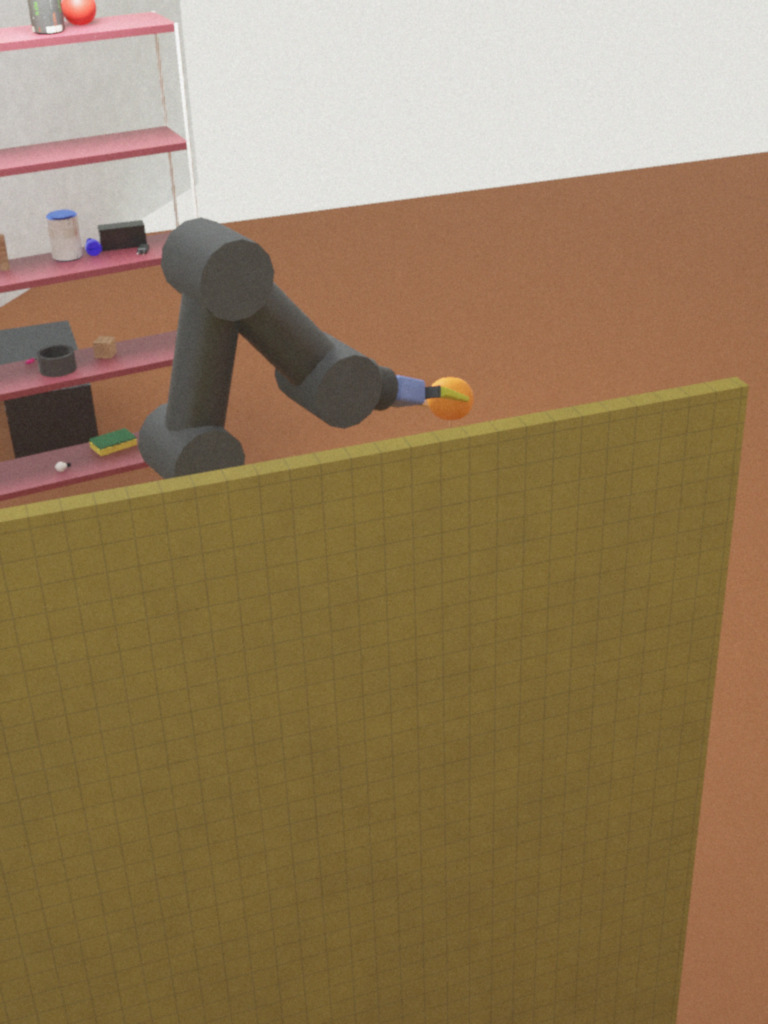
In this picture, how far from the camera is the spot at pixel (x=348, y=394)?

approximately 1.84 m

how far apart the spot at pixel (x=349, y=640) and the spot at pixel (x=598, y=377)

approximately 3.53 m

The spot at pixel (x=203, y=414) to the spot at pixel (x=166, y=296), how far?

approximately 3.67 m

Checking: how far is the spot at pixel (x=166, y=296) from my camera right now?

approximately 5.34 m

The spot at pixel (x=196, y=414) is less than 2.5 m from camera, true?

yep

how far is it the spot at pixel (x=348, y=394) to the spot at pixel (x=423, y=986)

approximately 0.81 m

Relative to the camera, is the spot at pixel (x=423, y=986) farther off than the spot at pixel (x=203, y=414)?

nope

